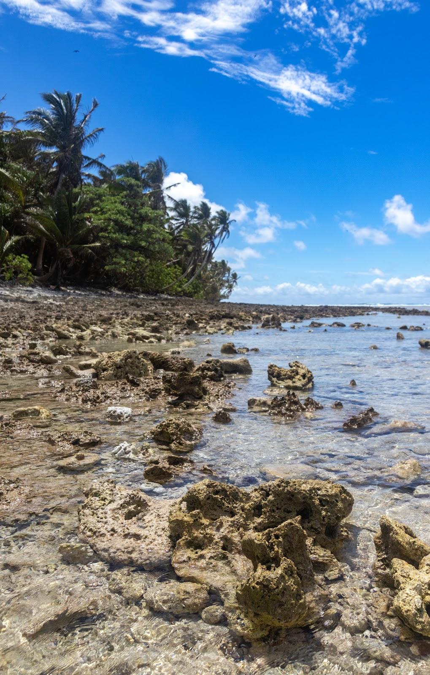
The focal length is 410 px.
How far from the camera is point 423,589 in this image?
7.54 feet

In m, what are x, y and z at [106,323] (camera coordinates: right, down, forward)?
(-4.83, -0.61, 18.33)

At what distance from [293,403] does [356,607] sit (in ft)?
15.4

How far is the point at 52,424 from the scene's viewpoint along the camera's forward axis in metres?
5.49

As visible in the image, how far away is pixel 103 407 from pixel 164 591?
4.44 m

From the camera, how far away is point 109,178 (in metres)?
44.6

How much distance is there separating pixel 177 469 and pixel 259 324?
28501 mm

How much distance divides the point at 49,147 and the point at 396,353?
34739 millimetres

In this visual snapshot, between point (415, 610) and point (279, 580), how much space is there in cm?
71

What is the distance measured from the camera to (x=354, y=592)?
8.08 feet

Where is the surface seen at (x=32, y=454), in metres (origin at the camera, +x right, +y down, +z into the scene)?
(-1.95, 1.26, 4.40)

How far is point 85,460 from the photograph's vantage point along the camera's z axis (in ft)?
14.1

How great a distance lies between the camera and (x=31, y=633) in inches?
81.9

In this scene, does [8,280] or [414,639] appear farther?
[8,280]

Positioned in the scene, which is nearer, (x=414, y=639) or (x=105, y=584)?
(x=414, y=639)

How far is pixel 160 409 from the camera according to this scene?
6754 millimetres

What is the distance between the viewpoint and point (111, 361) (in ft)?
28.6

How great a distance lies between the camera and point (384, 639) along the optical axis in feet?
6.93

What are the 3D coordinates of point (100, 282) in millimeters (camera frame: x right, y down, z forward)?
(-11097, -5324, 39750)

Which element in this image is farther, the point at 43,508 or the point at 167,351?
the point at 167,351

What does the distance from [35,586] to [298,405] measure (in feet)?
17.1

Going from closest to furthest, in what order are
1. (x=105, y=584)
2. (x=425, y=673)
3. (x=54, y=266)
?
(x=425, y=673)
(x=105, y=584)
(x=54, y=266)

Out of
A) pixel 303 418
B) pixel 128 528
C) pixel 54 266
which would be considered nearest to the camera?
pixel 128 528
